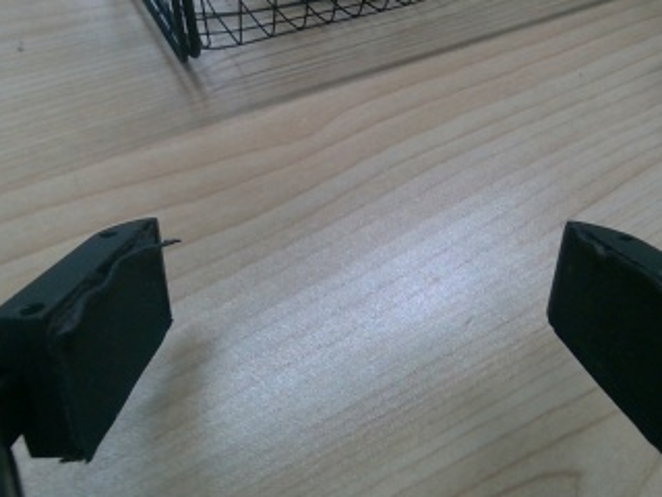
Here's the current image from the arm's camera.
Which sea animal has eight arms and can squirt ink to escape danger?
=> The octopus has eight arms and can squirt ink.
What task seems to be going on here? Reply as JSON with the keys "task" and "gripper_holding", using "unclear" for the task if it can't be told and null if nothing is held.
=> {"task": "unclear", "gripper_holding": null}
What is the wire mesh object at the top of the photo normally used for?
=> Holding or storing items
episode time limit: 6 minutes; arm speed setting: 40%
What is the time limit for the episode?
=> The episode time limit is 6 minutes.
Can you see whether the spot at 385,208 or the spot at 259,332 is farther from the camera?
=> spot at 385,208
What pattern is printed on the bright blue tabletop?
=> The tabletop isn't bright blue; it is a pale wood colour with a visible grain.
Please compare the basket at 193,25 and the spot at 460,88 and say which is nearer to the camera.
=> basket at 193,25
